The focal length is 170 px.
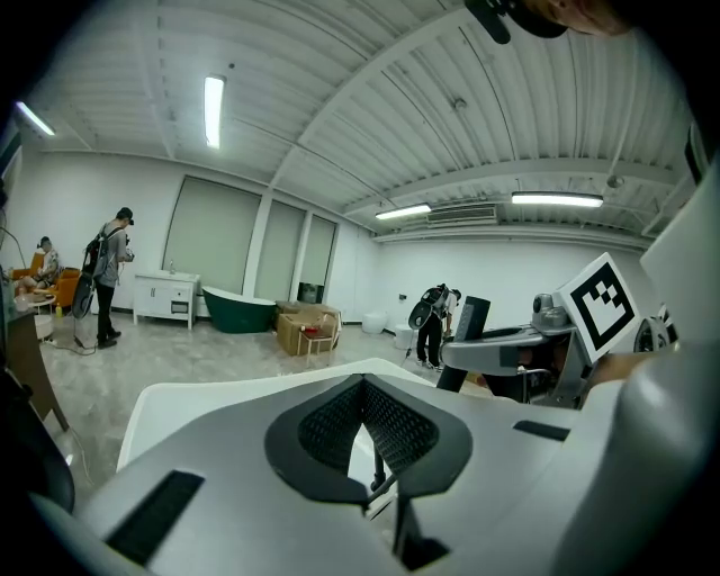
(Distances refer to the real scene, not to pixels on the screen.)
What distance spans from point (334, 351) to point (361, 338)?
41.78 inches

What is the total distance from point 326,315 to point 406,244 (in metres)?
2.963

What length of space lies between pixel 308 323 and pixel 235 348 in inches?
42.84

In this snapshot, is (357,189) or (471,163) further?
(357,189)

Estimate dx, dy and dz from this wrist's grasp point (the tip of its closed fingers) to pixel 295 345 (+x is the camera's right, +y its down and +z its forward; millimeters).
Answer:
(-889, 728, 2072)

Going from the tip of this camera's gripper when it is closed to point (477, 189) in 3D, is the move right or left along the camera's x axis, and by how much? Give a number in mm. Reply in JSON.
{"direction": "right", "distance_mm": 1810}

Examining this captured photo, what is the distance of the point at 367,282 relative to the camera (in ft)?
15.728

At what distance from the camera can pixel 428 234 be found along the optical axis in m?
3.427

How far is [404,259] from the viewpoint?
4.293 meters

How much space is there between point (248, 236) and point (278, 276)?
1.004 m

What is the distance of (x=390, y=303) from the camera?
445.2cm

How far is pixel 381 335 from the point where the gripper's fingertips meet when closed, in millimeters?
4131

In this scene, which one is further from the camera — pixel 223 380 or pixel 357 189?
pixel 357 189

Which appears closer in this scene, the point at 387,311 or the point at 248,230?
the point at 248,230

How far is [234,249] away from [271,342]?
1912 mm

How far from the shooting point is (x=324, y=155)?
209.9 cm

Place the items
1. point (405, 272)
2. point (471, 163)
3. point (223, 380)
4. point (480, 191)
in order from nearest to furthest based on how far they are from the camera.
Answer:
point (223, 380)
point (471, 163)
point (480, 191)
point (405, 272)

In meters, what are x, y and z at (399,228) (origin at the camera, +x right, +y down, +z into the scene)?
(1.070, -1.602, 4.315)

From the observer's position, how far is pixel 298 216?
345.9 centimetres

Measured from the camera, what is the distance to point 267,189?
286.8 centimetres

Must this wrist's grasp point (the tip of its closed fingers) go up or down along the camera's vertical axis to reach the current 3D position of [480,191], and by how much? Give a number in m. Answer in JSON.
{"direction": "up", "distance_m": 1.577}

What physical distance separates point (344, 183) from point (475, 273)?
3093 mm

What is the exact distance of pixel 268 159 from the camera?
7.185 feet

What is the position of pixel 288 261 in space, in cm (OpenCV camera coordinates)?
(-153.1, -59.2, 347.8)

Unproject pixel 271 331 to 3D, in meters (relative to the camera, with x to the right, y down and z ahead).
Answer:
(-1.611, 0.777, 2.866)

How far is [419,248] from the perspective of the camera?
158.69 inches

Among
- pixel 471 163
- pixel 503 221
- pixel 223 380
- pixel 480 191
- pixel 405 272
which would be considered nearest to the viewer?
pixel 223 380
